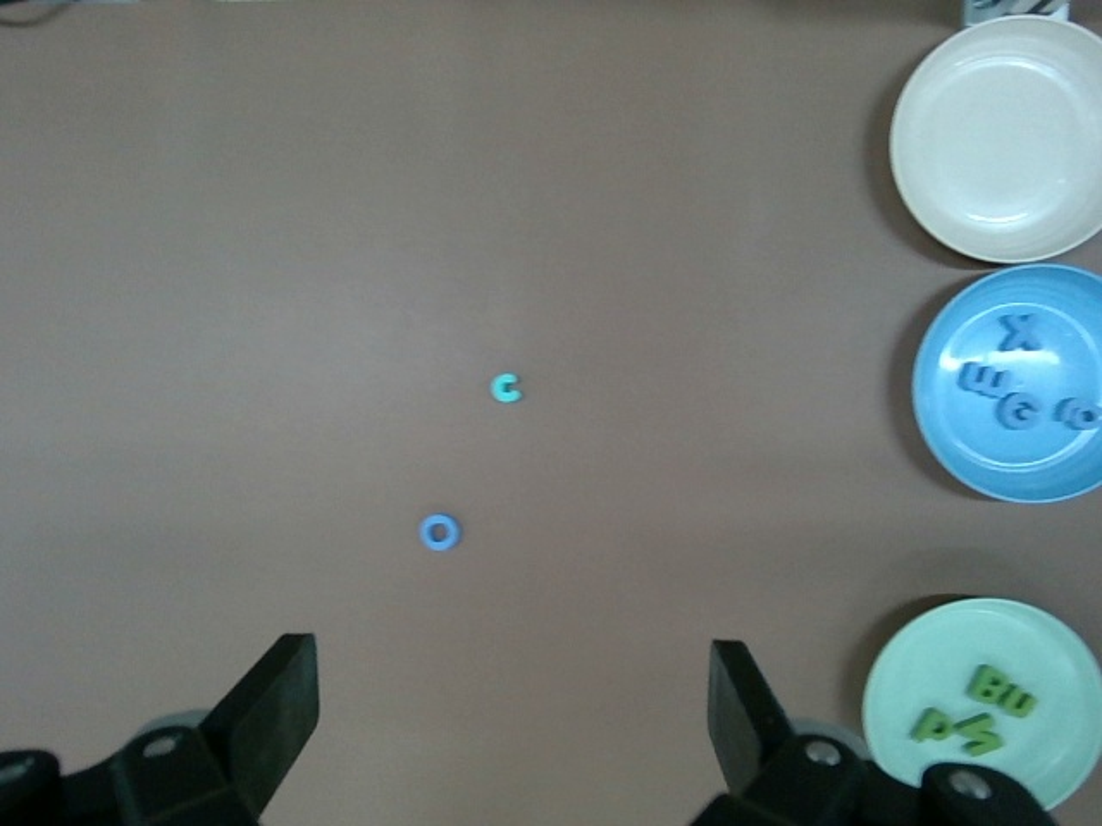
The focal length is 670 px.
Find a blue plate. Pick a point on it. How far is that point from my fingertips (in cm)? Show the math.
Where the fingertips would meet: at (514, 672), depth ≈ 16.4 cm
Blue plate: at (1008, 365), depth ≈ 56.6 cm
Ahead = object depth - fingertip depth = 56.6 - 16.4 = 40.2 cm
Right of the fingertips ≈ 39.7 cm
Down from the fingertips ≈ -10.9 cm
Straight-line distance = √(ahead² + right² + down²) = √(40.2² + 39.7² + (-10.9)²) = 57.5 cm
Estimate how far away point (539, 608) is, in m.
0.604
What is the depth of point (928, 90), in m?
0.555
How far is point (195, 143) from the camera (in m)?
0.602
